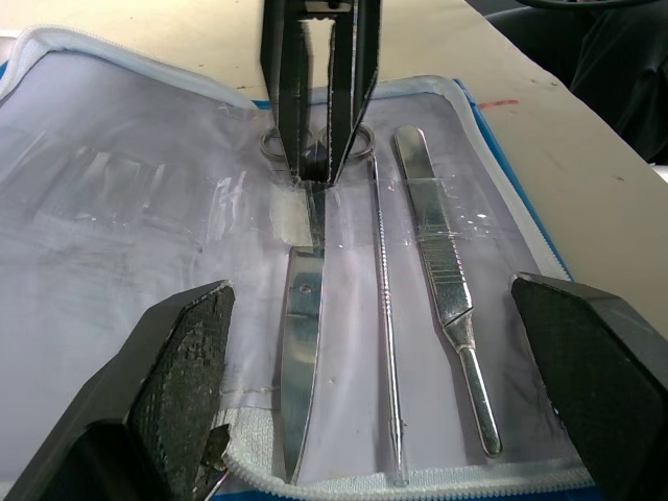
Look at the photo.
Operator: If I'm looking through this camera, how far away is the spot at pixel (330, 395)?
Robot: Around 8.7 centimeters.
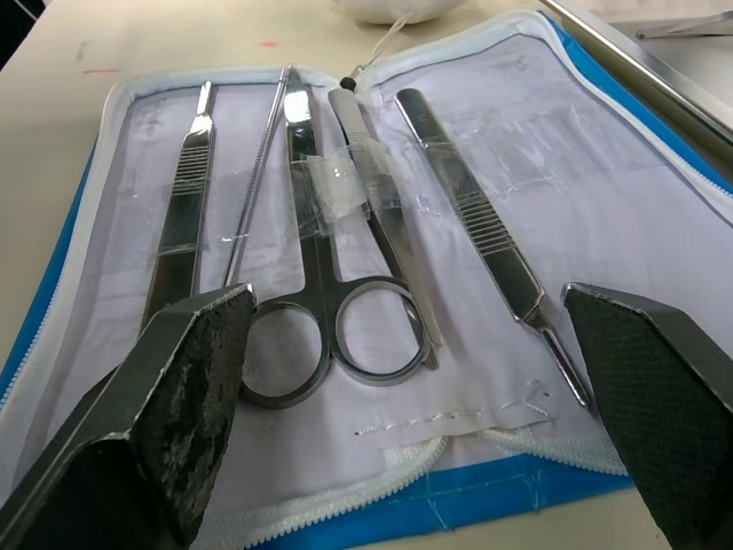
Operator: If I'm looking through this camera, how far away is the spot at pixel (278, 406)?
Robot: Around 9.3 centimeters.
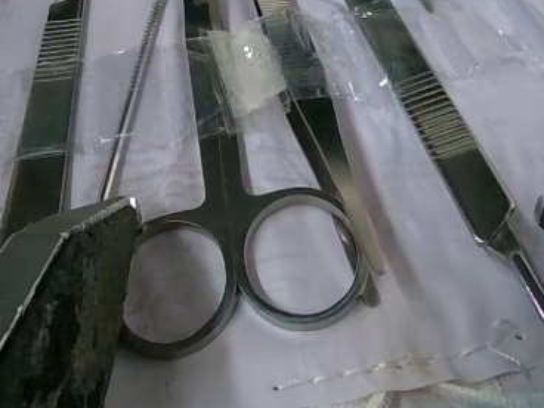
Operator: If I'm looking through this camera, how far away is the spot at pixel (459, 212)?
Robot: Around 10.5 centimeters.
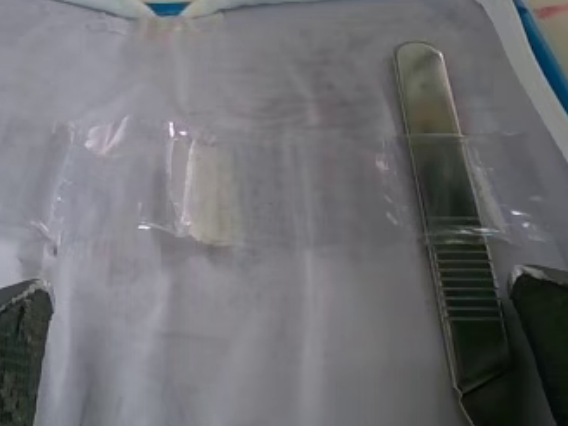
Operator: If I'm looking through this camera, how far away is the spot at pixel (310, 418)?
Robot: Around 9.2 centimeters.
